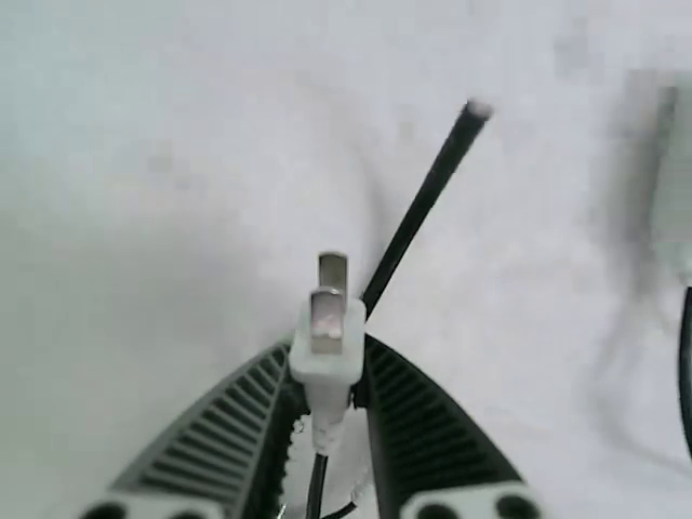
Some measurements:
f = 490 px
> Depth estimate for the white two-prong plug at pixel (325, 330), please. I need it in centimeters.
10.8 cm
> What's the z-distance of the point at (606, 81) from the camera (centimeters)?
12.7 cm
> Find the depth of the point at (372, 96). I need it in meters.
0.129 m
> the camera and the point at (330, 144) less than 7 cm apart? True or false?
false
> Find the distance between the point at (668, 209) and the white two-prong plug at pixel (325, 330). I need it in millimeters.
111 mm
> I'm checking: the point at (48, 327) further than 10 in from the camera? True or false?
false
